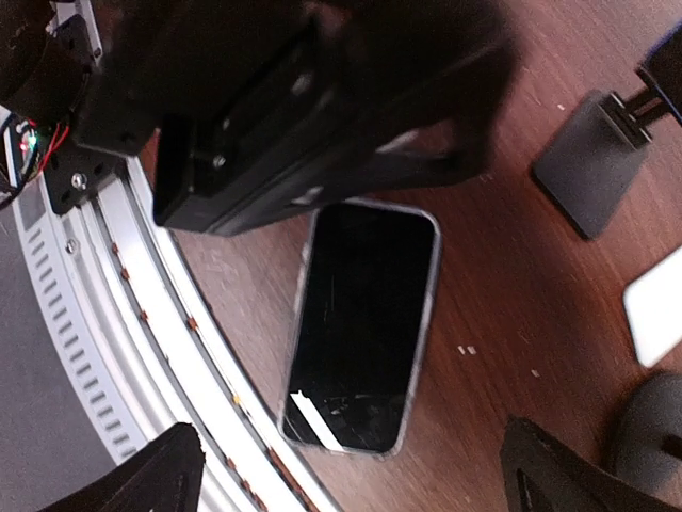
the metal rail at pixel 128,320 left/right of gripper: left
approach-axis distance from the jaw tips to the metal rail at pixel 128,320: 10.7 cm
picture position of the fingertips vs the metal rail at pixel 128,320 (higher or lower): lower
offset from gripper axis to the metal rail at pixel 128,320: 14.4 cm to the left, then 3.5 cm down
